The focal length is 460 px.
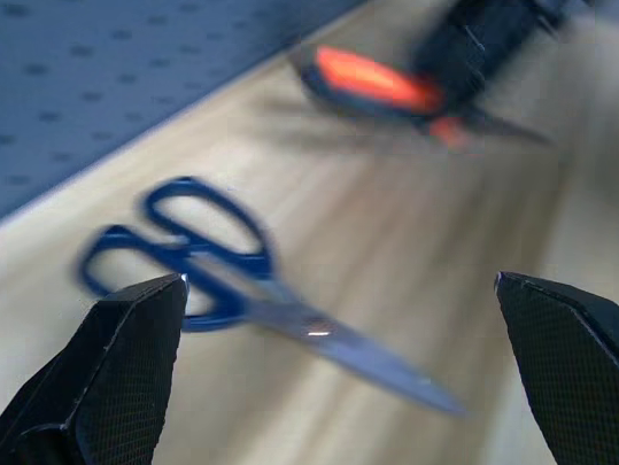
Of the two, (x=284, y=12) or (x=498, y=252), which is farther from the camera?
(x=284, y=12)

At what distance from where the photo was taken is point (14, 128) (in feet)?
0.67

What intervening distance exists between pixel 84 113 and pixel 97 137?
0.01 m

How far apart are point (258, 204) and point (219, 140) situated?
0.06 meters

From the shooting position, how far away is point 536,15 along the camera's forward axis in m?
0.23

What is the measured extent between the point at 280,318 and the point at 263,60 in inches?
8.63

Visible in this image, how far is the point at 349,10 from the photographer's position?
0.42m

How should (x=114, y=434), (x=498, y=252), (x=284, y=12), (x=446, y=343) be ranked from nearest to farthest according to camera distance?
(x=114, y=434) → (x=446, y=343) → (x=498, y=252) → (x=284, y=12)

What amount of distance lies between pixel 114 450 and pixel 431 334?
0.16m

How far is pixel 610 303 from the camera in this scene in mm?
77

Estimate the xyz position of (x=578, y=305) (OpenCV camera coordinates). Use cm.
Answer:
(4.6, 1.3, 7.7)

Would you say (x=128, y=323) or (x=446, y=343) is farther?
(x=446, y=343)

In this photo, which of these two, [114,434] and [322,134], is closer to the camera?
[114,434]

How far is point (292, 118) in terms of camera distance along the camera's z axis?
0.29 metres

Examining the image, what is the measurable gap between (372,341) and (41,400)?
14.9 cm

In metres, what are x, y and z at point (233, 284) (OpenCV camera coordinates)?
(-0.034, 0.023, 0.199)

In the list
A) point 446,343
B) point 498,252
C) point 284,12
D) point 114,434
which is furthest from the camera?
point 284,12

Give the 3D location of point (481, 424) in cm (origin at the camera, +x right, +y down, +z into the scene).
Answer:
(6.9, 7.7, 17.8)

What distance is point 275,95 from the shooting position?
302 mm

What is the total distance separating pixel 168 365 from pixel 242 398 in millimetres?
84

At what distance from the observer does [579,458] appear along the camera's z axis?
0.07 meters

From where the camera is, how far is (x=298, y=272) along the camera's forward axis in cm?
20.8

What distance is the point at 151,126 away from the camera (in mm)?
269
